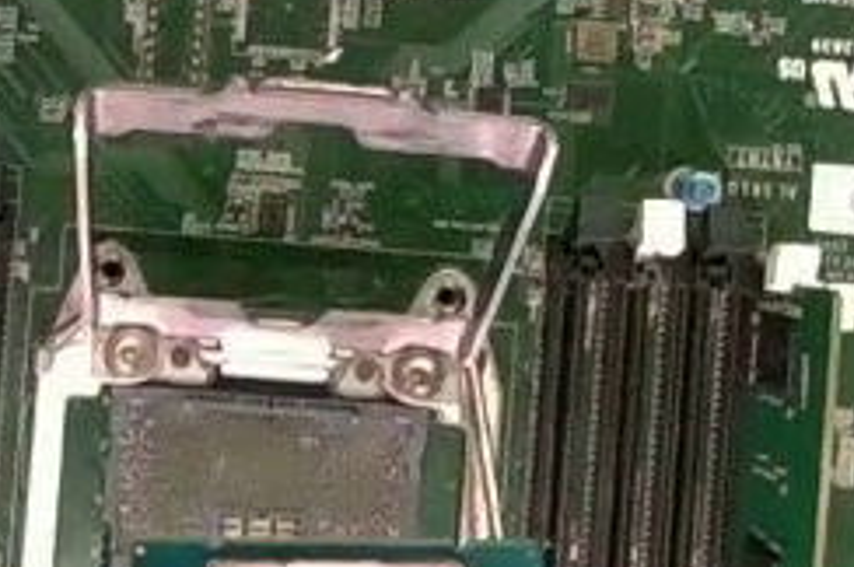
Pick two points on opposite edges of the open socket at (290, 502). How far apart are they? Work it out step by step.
True size ≈ 5.8 cm
Endpoints: (103, 502), (460, 502)
Size in pixels = 460 - 103 = 357 px
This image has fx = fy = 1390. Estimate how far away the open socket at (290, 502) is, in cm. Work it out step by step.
Distance from the camera = focal length × true size / size in pixels = 1390 × 5.8 / 357 = 22.6 cm
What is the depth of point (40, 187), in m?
0.229
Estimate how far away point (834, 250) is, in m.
0.233
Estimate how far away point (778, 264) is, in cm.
21.2
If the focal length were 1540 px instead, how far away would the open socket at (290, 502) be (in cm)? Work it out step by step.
Distance from the camera = focal length × true size / size in pixels = 1540 × 5.8 / 357 = 25.0 cm
